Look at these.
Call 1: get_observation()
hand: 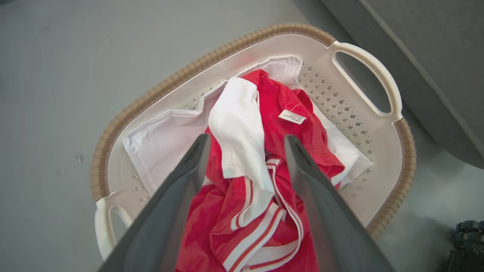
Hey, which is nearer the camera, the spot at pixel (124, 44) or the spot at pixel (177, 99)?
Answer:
the spot at pixel (177, 99)
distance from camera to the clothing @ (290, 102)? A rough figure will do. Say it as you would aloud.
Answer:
eight inches
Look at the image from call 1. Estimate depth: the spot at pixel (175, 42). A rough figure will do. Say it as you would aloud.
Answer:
fourteen inches
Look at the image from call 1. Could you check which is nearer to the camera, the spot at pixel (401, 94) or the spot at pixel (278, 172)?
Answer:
the spot at pixel (278, 172)
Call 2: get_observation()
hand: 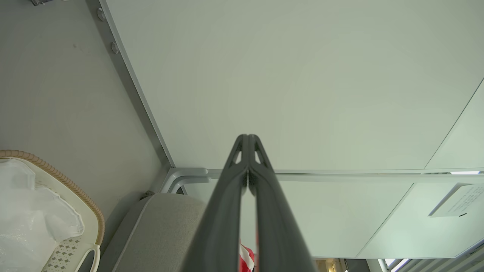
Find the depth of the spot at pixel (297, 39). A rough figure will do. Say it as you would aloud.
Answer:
twenty inches
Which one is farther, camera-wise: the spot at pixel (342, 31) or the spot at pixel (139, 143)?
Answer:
the spot at pixel (139, 143)
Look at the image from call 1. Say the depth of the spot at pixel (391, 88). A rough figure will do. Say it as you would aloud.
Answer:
seven inches
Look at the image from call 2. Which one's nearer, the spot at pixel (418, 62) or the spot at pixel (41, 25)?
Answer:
the spot at pixel (41, 25)
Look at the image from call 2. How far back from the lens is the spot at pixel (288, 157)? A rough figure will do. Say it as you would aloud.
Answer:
thirty-one inches
